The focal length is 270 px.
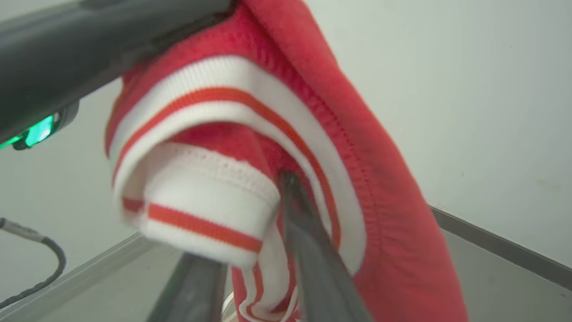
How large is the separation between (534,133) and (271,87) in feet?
1.790

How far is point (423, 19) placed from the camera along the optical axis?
0.491 meters

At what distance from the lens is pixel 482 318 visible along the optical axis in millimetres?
483

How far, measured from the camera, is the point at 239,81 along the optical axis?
2.80 inches

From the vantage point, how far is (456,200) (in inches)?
23.77

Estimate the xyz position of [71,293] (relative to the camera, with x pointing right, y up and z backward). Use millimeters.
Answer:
(-525, -325, -603)

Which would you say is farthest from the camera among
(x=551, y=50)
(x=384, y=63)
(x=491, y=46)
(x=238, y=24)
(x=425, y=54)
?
(x=384, y=63)

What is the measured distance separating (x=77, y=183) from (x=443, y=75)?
2.577ft

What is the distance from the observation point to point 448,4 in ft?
1.482

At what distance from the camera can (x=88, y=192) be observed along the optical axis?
0.587 metres

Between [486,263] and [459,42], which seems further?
[486,263]

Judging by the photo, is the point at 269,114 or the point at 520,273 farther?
the point at 520,273

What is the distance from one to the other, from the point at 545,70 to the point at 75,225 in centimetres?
93.7

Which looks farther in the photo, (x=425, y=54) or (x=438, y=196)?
(x=438, y=196)

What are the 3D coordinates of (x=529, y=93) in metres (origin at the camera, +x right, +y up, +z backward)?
(0.378, 0.105, -0.422)

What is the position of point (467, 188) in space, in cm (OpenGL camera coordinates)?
(38.1, -5.8, -57.0)

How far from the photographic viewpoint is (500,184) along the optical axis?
1.690ft

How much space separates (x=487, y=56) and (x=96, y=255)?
94.8cm

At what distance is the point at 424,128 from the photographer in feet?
1.918

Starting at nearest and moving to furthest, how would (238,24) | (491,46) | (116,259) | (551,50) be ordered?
(238,24) < (551,50) < (491,46) < (116,259)

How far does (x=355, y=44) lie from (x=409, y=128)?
8.87 inches

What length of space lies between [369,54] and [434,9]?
155 millimetres

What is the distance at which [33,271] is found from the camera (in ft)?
1.771
